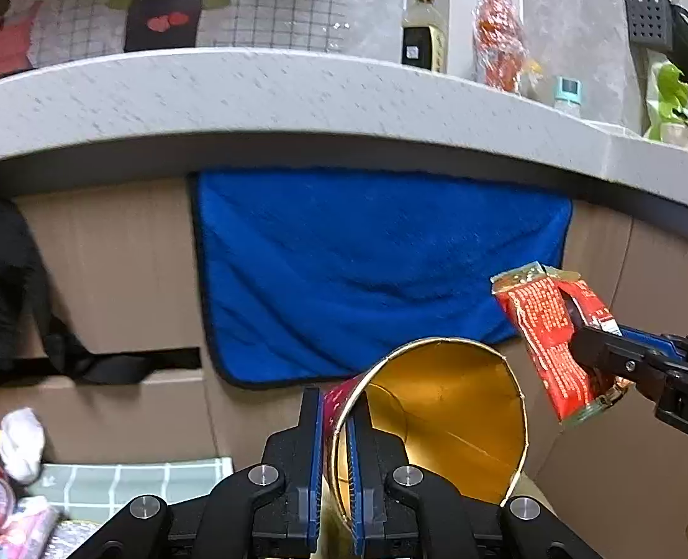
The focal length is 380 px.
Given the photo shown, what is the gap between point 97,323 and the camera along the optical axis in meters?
0.241

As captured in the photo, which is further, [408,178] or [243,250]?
[408,178]

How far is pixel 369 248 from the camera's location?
28.4 cm

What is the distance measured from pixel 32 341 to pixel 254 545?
279mm

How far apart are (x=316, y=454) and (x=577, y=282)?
17.8 cm

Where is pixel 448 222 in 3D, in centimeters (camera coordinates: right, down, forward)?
(8.4, -4.7, 30.0)

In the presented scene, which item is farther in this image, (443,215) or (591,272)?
(591,272)

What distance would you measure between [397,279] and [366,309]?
34 millimetres

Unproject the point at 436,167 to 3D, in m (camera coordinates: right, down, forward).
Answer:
(0.074, -0.090, 0.292)

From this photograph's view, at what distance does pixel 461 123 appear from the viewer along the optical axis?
259mm

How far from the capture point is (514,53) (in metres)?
0.506

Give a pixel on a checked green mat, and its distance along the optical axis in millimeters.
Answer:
(133, 479), 268 millimeters

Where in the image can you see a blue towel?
(381, 271)

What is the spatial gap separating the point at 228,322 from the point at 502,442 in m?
0.202

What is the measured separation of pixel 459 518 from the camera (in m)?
0.062

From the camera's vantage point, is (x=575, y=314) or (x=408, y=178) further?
(x=408, y=178)

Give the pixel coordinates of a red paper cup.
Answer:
[449,420]

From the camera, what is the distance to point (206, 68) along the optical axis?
0.191m

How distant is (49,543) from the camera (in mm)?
172

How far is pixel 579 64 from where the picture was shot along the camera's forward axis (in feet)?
1.782
